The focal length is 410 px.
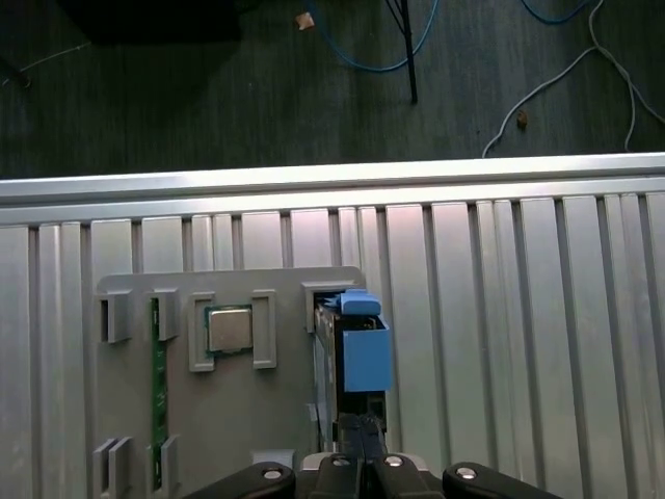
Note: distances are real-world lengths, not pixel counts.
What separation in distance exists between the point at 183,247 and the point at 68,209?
0.10 m

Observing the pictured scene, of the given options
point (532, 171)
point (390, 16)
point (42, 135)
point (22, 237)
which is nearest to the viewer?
point (22, 237)

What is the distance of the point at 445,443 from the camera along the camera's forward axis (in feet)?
1.10

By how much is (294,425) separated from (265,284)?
0.11 meters

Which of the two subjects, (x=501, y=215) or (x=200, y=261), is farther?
(x=501, y=215)

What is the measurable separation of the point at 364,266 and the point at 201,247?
0.435 feet

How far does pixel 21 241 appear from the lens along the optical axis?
31.7 centimetres

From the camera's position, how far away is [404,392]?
33.4cm

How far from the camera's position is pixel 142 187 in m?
0.33

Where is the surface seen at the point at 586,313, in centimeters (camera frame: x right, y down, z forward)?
(21.9, 5.1, 35.1)

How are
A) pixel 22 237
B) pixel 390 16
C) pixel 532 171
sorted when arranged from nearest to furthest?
pixel 22 237 < pixel 532 171 < pixel 390 16

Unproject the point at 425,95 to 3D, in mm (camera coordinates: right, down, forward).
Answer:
(273, -468, 1204)

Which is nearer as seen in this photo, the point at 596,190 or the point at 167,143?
the point at 596,190

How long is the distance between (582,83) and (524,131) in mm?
258

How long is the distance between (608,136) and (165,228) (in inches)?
54.30

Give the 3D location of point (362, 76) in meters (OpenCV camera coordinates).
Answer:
(0.086, -0.517, 1.192)

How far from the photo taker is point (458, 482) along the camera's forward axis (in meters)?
0.10

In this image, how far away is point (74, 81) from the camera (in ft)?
3.65

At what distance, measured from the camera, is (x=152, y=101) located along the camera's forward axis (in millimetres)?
1125

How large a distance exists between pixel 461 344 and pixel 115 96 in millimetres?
1165

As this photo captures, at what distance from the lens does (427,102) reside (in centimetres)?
120.2

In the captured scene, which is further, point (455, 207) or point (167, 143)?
point (167, 143)

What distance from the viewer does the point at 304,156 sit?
45.11 inches
